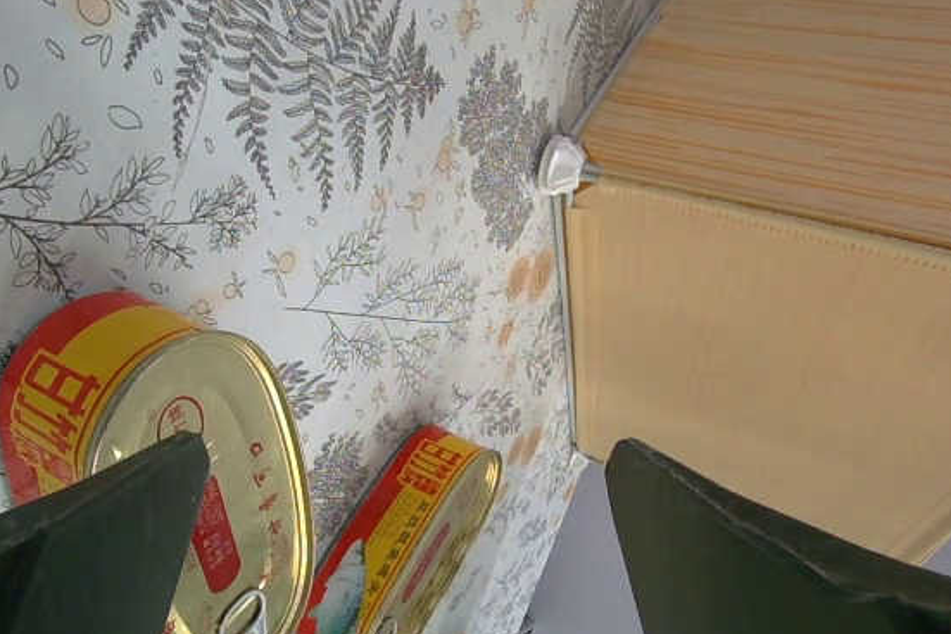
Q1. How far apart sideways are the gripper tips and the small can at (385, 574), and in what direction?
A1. Left: 0.4 in

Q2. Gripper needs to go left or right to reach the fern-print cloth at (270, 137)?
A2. Left

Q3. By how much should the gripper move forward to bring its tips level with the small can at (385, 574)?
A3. Approx. 2.0 in

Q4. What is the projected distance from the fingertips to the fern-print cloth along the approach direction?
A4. Approx. 4.6 in

